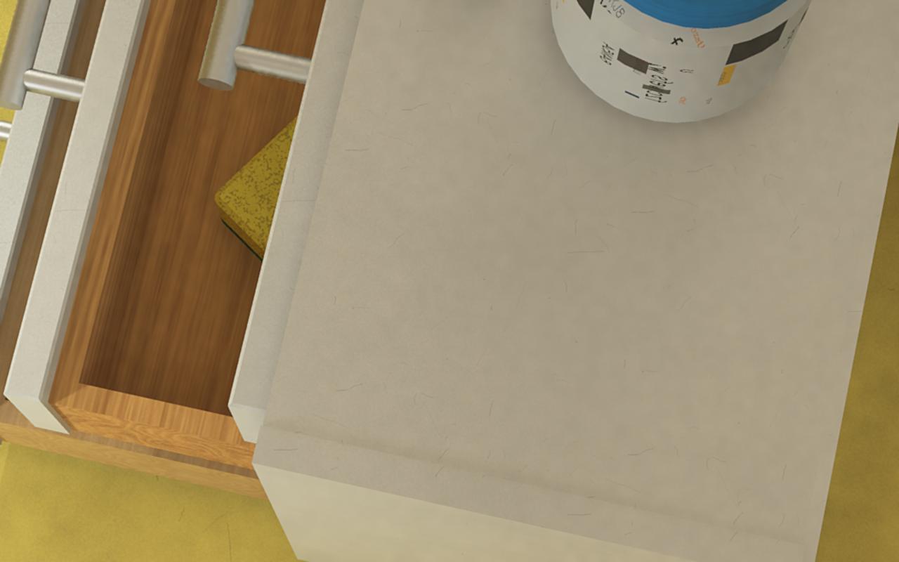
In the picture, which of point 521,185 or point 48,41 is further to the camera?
point 48,41

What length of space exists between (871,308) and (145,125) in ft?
0.984

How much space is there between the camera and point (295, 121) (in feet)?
2.804

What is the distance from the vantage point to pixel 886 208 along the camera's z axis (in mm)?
980

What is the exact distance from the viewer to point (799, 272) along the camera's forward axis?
2.334 ft

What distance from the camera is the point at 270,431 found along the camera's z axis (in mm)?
700

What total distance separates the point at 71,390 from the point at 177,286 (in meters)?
0.076

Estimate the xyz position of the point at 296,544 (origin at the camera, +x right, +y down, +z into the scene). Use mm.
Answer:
(-54, 92, 895)

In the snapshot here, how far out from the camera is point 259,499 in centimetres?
95.5

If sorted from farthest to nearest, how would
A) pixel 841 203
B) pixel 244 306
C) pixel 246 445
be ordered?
1. pixel 244 306
2. pixel 246 445
3. pixel 841 203

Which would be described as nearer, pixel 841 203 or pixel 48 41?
pixel 841 203

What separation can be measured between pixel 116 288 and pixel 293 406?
16.0 cm

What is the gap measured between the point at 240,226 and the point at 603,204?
0.571 ft

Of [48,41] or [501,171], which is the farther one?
[48,41]

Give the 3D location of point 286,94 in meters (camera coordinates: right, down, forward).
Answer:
(-0.056, -0.064, 0.888)

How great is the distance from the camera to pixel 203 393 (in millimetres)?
866

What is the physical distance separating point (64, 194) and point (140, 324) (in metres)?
0.074

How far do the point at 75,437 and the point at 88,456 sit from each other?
0.147ft

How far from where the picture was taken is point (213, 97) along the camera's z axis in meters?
0.887

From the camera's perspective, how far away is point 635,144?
71.9 cm

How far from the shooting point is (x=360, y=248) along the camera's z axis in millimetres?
712

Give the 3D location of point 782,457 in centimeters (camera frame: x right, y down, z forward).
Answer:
(9.1, 4.8, 70.1)

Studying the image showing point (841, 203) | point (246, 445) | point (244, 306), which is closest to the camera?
point (841, 203)
